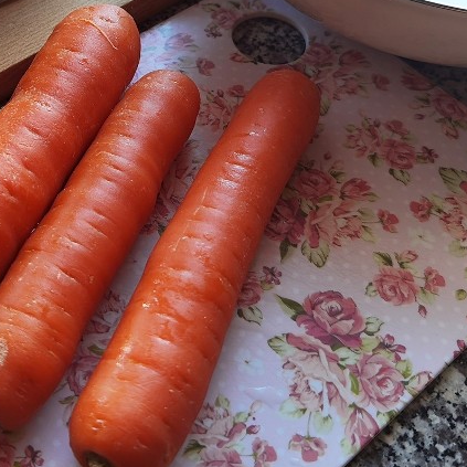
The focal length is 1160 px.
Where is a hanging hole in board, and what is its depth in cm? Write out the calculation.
Position in the image: (269, 40)
Endpoints: (232, 32), (306, 48)
Apparent size = sqrt((306 - 232)^2 + (48 - 32)^2) = 76 px
Physical size ≈ 3.1 cm
Depth = focal length * physical size / apparent size = 1160 * 3.1 / 76 = 47.3 cm
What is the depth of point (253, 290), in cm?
39.3
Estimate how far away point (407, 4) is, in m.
0.385
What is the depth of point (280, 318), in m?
0.386
